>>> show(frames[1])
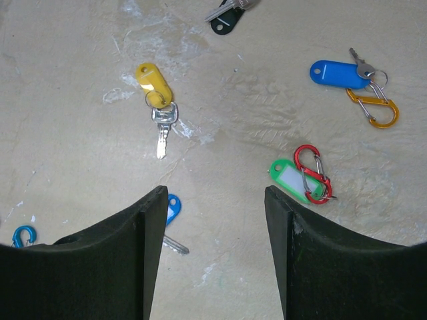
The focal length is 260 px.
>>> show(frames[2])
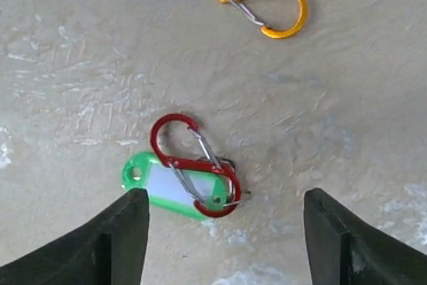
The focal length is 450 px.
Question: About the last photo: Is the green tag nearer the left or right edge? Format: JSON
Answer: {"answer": "left"}

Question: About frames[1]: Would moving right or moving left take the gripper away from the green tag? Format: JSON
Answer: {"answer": "left"}

